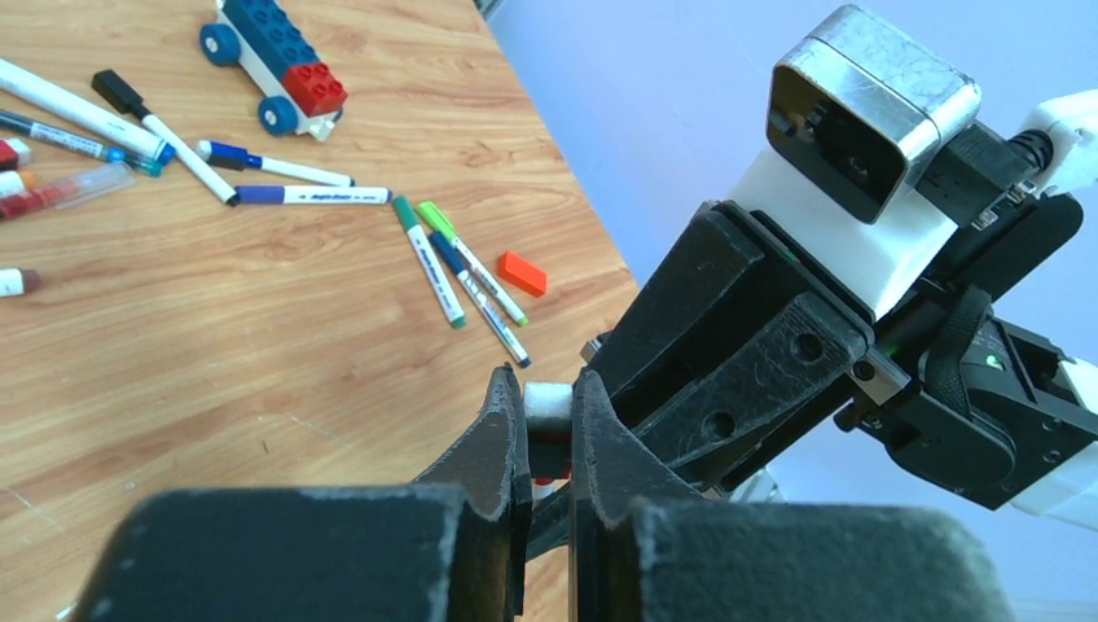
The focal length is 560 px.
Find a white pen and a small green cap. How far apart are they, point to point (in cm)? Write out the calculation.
White pen: at (108, 83), depth ≈ 34.0 cm
Small green cap: at (429, 210), depth ≈ 48.8 cm
Gap across the image ≈ 17.1 cm
Depth gap = 48.8 - 34.0 = 14.8 cm
Total distance = √(gap across the image² + depth gap²) = √(17.1² + 14.8²) = 22.6 cm
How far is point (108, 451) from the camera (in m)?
0.272
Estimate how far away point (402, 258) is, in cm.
45.6
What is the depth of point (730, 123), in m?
0.646
